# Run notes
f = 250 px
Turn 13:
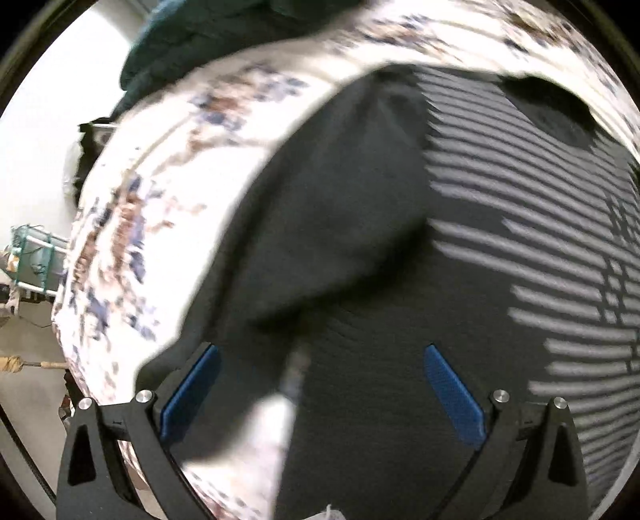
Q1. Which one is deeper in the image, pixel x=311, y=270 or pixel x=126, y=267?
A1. pixel x=126, y=267

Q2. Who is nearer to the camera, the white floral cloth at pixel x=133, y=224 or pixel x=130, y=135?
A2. the white floral cloth at pixel x=133, y=224

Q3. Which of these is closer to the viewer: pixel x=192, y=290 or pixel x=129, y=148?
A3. pixel x=192, y=290

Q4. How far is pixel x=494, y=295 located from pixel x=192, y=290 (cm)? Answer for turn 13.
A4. about 28.0 cm

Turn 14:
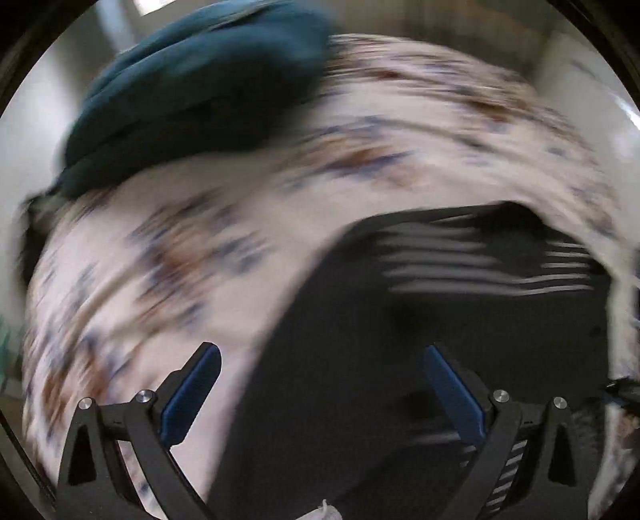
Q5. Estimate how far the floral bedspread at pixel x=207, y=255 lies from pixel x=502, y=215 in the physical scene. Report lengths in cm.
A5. about 39.0 cm

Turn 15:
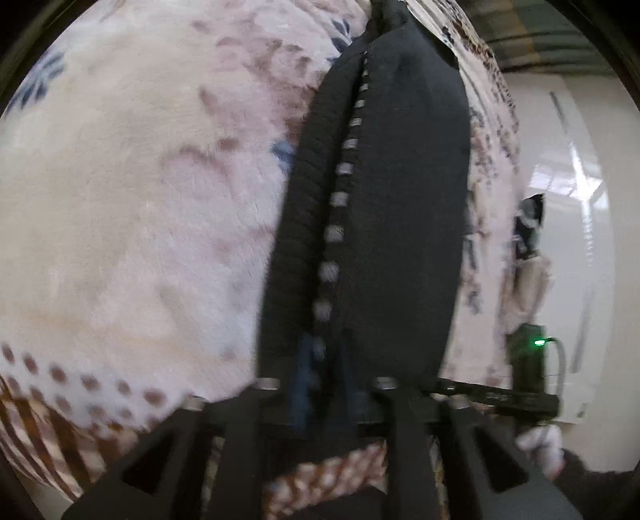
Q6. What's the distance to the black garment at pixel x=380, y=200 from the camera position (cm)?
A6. about 17.9 cm

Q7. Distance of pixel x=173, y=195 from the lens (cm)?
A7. about 9.6 cm

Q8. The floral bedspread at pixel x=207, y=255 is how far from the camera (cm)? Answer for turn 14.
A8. about 28.5 cm

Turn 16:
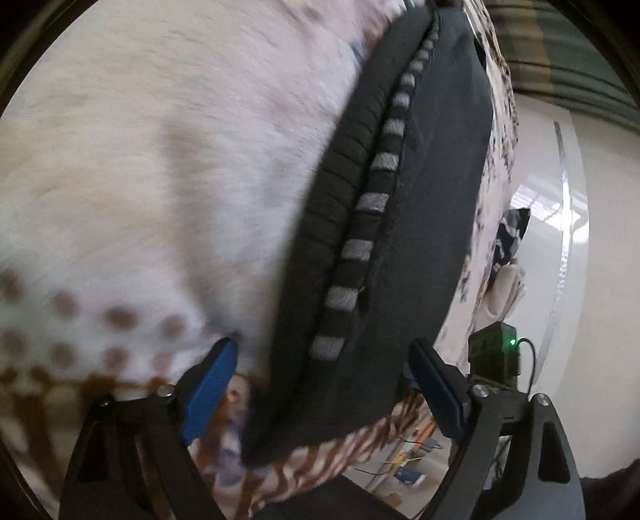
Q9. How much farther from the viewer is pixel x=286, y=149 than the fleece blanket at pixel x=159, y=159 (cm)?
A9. about 2.8 cm

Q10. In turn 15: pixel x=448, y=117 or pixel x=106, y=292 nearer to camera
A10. pixel x=106, y=292

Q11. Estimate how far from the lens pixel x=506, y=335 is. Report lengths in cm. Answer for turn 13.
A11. about 14.5 cm

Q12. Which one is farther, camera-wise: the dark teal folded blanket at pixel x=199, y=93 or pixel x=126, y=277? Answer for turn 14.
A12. pixel x=126, y=277

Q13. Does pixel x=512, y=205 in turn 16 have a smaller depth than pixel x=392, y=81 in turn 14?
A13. no

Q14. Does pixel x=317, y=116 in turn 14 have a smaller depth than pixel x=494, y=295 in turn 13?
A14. no

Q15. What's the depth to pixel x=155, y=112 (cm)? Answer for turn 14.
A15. about 24.3 cm

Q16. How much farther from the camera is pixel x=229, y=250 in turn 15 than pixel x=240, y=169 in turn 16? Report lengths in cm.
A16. 4.7 cm

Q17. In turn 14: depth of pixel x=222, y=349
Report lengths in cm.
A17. about 24.3 cm

